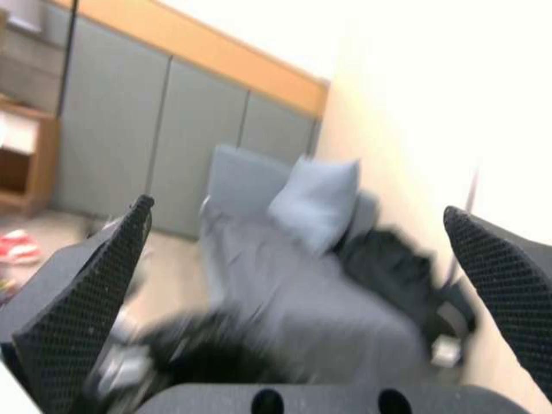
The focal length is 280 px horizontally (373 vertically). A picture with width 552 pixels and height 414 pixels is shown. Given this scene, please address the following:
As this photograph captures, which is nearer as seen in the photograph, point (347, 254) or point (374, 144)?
point (347, 254)

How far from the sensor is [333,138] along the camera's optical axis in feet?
6.217

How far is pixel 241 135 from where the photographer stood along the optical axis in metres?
1.963

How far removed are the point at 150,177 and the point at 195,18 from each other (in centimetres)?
81.4

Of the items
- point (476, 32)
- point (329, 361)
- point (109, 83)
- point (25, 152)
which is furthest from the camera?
point (109, 83)

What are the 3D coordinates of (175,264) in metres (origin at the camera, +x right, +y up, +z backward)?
(-0.557, -0.230, -1.539)

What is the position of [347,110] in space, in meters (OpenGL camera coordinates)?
(0.442, 0.466, -1.792)

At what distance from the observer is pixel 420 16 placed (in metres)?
1.347

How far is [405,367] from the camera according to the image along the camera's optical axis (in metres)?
0.782

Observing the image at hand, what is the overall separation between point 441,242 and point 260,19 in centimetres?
152.0

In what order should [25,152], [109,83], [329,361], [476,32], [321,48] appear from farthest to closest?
[321,48] > [109,83] > [25,152] > [476,32] > [329,361]

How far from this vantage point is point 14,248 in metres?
1.138

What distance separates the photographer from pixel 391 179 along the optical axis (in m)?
1.353

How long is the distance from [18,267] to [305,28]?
186.9cm

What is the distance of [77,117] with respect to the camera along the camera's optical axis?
64.75 inches

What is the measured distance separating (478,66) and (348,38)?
1052 mm

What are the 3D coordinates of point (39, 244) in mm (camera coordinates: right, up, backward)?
(-1090, -124, -1277)

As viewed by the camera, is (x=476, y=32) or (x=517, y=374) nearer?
(x=517, y=374)

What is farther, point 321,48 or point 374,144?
point 321,48

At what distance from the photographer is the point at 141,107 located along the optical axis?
1.749m

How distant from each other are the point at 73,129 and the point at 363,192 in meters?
1.674

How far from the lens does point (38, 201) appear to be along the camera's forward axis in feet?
5.027

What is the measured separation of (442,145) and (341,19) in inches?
49.86
